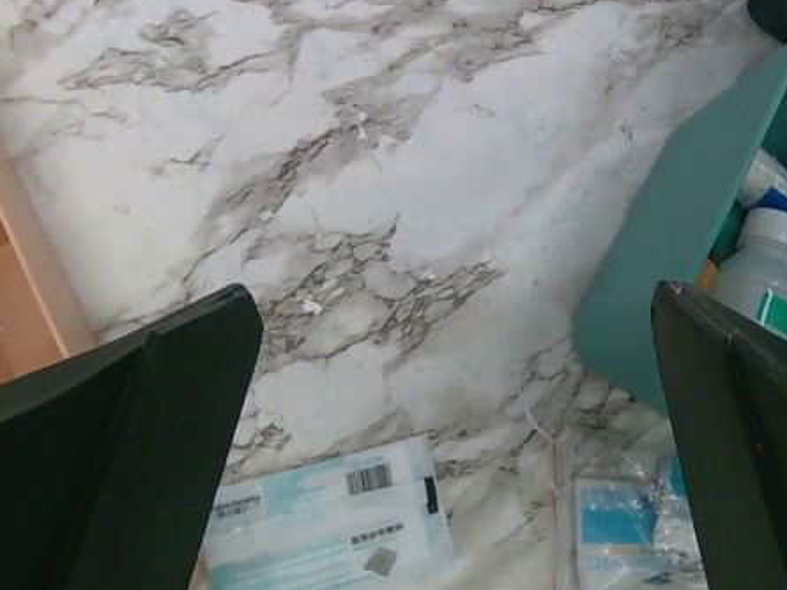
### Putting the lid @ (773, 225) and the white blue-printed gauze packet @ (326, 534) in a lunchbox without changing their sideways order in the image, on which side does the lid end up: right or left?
right

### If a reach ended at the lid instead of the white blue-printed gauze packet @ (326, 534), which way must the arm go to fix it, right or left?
left

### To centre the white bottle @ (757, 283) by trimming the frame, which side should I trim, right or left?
left

